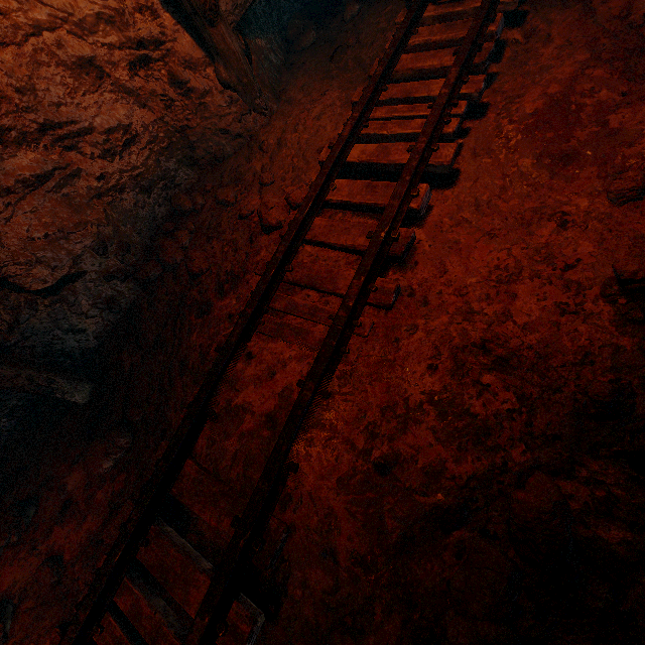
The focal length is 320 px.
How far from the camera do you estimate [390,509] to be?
164 centimetres

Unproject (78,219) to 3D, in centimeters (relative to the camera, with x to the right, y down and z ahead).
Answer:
(-234, -99, 309)

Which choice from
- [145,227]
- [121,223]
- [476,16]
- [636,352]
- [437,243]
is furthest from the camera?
[145,227]

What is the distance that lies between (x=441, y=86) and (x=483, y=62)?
387 millimetres

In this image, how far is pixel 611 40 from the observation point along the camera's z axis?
264 centimetres

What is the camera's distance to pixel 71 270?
10.0ft

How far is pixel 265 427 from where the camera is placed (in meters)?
1.99

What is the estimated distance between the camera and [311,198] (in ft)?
8.59

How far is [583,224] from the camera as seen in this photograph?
2.03 metres

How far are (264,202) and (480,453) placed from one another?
96.4 inches

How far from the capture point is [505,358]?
1.81 meters

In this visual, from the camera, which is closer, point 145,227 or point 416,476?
point 416,476

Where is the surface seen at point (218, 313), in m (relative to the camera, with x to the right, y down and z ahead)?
(-0.86, -0.07, 2.65)

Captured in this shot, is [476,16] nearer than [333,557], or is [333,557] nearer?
[333,557]

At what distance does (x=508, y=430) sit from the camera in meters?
1.67

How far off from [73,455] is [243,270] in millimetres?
2213

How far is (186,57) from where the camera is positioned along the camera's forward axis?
10.7 feet

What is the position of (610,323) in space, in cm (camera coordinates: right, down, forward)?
(153, 0, 171)

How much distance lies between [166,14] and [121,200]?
178cm

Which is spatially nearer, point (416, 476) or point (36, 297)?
point (416, 476)

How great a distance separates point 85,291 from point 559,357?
12.9 ft

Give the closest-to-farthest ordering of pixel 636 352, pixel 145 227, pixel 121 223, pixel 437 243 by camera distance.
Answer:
pixel 636 352 < pixel 437 243 < pixel 121 223 < pixel 145 227

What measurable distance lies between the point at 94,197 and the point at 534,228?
3.96 meters
